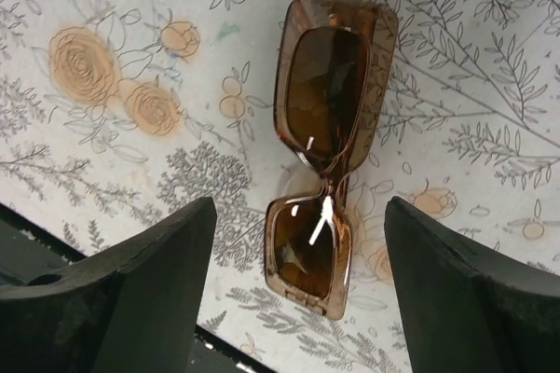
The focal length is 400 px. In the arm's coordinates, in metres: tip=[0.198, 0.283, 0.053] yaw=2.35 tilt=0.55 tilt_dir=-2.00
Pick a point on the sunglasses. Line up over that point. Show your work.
Sunglasses: at (322, 150)
Where the gripper would land: (320, 157)
Gap right in the picture ≈ 0.007 m
Gap up in the picture ≈ 0.017 m
Picture right, in the arm's axes = (cos(yaw), sin(yaw)) = (cos(2.35), sin(2.35)) = (-0.703, 0.711)
Picture up, in the arm's axes = (-sin(yaw), cos(yaw)) = (-0.711, -0.703)
Move = gap right * picture right + gap up * picture up = 0.007 * (-0.703, 0.711) + 0.017 * (-0.711, -0.703) = (-0.017, -0.007) m
Goal = tip + move = (0.198, 0.283) + (-0.017, -0.007) = (0.181, 0.276) m
Distance to move = sqrt((-0.017)^2 + (-0.007)^2) = 0.018 m
Lined up before moving (within 0.02 m)? 0.018 < 0.02, so yes
